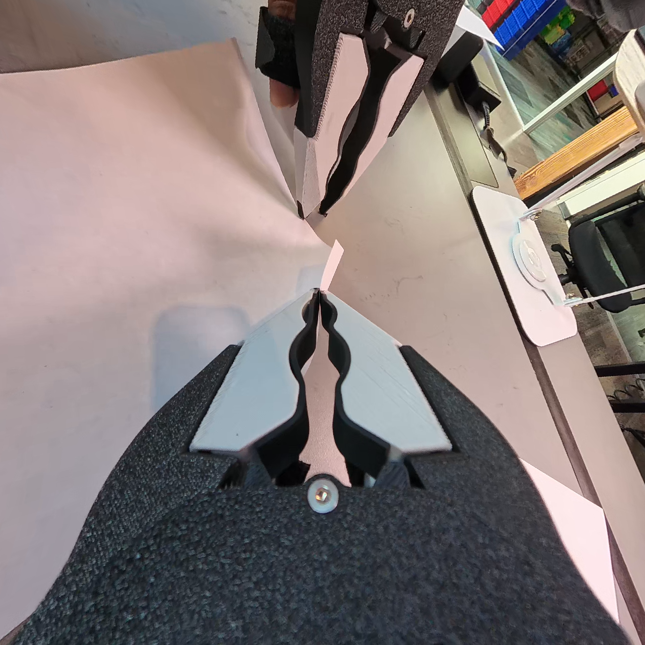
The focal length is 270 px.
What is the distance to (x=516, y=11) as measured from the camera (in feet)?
11.038

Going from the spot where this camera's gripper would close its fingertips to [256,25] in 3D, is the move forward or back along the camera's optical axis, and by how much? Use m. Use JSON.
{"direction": "forward", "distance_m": 0.088}

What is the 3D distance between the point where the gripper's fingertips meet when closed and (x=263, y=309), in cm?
4.1

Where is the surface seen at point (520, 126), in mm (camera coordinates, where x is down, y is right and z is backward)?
(-2212, 2239, -3059)

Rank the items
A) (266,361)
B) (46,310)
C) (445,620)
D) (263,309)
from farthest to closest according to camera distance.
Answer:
1. (263,309)
2. (46,310)
3. (266,361)
4. (445,620)

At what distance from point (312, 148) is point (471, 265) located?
0.240m

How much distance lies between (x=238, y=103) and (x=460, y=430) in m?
0.256

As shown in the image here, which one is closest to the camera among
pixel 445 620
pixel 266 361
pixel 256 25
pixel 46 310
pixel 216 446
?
pixel 445 620

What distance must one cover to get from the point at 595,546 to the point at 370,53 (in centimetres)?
46.1

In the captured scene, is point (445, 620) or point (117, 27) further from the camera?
point (117, 27)

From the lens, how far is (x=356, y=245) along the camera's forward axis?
0.226 metres

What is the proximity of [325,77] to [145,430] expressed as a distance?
0.153 meters

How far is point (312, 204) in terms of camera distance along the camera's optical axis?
0.188 meters

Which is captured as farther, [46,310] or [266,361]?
[46,310]

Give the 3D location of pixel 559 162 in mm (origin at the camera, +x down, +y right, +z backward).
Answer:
(-1111, 1646, -1882)

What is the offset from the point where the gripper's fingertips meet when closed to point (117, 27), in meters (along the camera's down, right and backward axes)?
(-0.175, -0.131, -0.021)

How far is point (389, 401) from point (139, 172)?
18.2cm

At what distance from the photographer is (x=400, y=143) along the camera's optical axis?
0.310m

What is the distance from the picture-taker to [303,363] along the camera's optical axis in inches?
4.24

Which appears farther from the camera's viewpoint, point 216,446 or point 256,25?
point 256,25

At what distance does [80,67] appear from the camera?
0.155 meters

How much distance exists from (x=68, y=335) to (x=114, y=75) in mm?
162

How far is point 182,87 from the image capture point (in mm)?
185

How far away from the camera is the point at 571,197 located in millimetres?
2829

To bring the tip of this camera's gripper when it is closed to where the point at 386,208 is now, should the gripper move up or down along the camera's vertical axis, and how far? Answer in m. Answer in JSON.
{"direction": "up", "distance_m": 0.095}

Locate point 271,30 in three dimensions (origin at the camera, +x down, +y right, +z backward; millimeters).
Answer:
(-133, -23, -124)

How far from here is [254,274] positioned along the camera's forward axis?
17.2 centimetres
